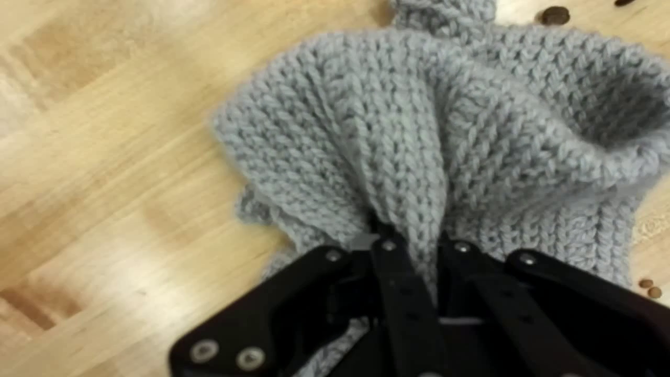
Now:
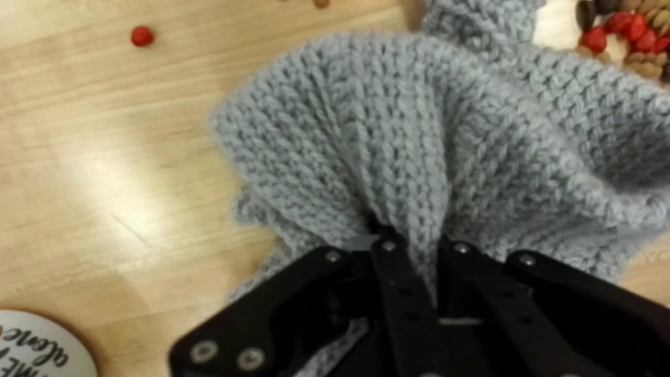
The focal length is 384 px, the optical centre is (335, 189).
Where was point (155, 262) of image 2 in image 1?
hidden
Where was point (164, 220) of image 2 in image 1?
hidden
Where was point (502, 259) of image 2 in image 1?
moved
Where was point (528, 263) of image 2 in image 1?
on the gripper
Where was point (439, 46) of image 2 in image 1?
moved
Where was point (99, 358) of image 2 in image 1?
out of view
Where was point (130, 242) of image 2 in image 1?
hidden
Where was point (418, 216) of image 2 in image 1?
moved
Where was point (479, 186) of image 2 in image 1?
moved
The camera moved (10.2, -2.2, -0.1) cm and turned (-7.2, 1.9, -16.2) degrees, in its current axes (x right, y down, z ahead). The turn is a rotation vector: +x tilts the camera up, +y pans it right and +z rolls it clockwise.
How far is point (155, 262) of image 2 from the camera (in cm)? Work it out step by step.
In image 1: hidden, so can't triangulate
Estimated depth ≈ 18.2 cm
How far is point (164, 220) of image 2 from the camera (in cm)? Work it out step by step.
In image 1: hidden, so can't triangulate
Estimated depth ≈ 17.4 cm
